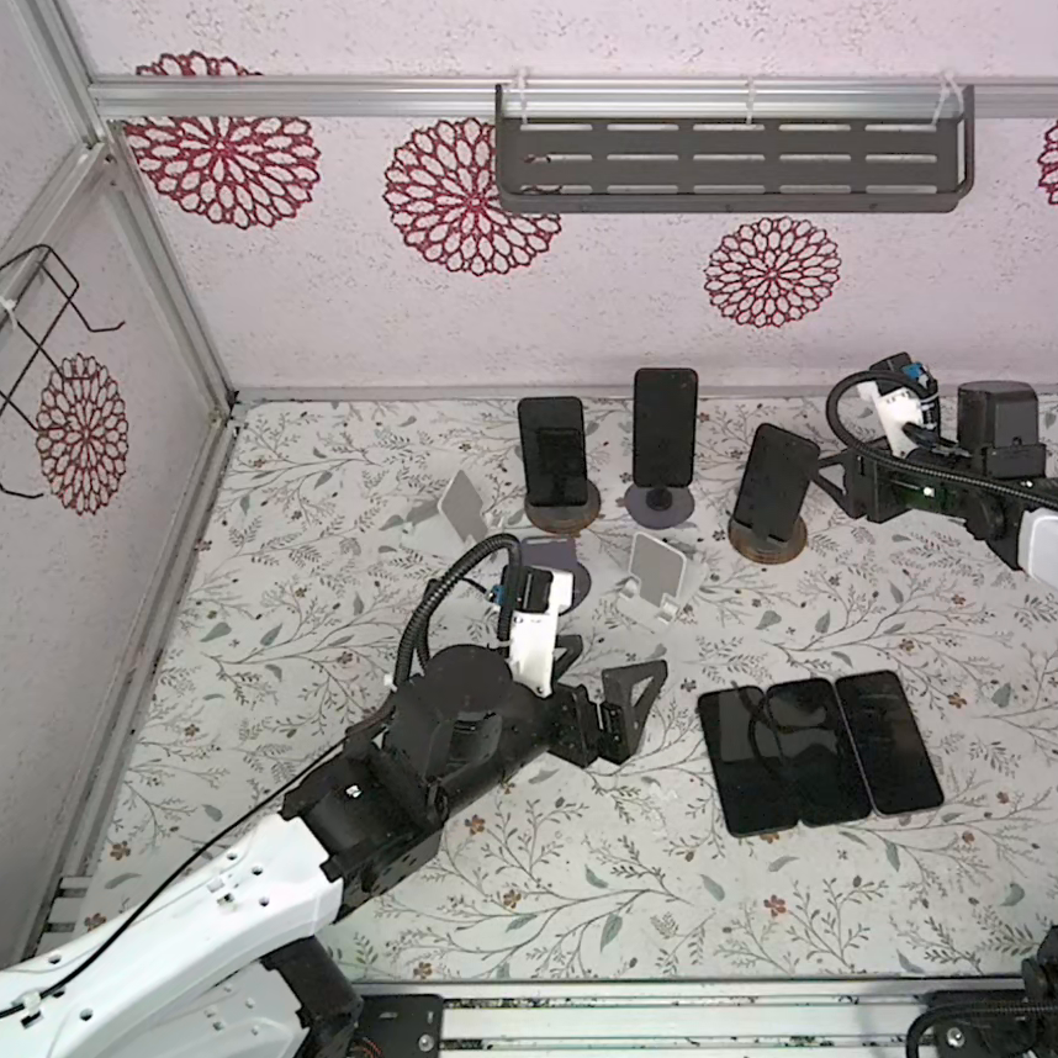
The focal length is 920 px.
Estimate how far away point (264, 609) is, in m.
1.02
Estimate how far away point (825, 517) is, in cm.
111.6
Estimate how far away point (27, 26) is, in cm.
86.8
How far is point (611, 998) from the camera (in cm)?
78.8
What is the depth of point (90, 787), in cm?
94.3
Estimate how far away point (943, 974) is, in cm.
79.3
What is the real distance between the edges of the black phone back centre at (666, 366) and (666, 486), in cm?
14.2
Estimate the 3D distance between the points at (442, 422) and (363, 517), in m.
0.18
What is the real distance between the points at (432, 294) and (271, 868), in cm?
78.7
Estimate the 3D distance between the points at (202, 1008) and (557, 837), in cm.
34.9
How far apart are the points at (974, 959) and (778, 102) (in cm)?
83.5
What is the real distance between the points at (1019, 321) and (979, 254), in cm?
13.4
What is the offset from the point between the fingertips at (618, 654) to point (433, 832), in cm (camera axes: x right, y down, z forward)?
-11.7, 7.8, -18.1
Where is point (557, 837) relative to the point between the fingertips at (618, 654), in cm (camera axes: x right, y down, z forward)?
-5.7, 19.5, 11.0
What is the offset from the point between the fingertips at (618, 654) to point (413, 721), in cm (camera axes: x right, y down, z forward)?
-12.4, 0.2, -20.4
